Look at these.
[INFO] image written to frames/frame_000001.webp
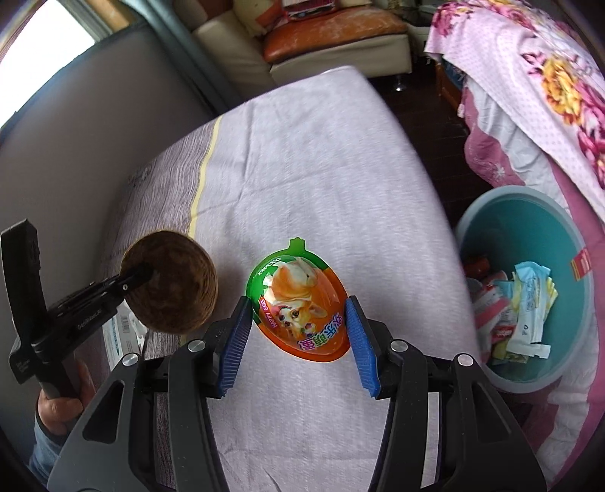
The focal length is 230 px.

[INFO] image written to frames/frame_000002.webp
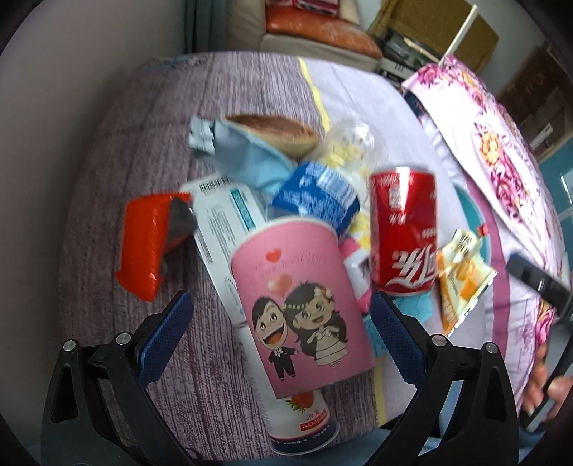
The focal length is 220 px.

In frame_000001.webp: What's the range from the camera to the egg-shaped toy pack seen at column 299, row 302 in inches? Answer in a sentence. The camera is 4.3 in from the egg-shaped toy pack seen at column 299, row 302.
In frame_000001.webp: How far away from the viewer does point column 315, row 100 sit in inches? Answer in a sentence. It's roughly 11.0 in from the lens.
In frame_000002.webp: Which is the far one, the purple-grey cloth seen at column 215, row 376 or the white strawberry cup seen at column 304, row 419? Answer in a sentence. I'd go with the purple-grey cloth.
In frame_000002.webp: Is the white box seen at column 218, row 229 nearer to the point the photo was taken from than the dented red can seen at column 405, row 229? no
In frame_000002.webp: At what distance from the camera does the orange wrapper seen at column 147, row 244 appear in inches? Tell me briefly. 5.4 in or so.
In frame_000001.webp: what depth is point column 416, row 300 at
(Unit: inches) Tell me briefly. 5.7 in, roughly.
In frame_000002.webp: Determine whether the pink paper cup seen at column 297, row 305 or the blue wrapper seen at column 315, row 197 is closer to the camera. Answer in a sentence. That's the pink paper cup.
